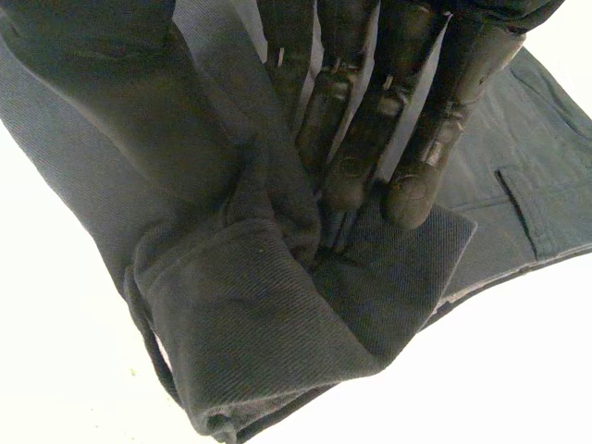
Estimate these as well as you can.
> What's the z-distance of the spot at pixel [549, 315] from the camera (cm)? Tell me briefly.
About 20 centimetres.
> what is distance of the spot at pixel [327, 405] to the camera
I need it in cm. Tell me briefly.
About 14 centimetres from the camera.
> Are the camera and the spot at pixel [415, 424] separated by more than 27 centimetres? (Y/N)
N
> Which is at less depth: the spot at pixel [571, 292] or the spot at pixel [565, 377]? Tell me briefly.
the spot at pixel [565, 377]
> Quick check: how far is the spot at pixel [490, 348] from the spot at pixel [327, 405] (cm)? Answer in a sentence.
It comes to 9 centimetres.
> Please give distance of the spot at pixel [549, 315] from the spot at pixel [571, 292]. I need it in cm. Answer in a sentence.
I get 3 centimetres.
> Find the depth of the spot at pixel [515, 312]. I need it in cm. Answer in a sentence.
I'd say 19 centimetres.
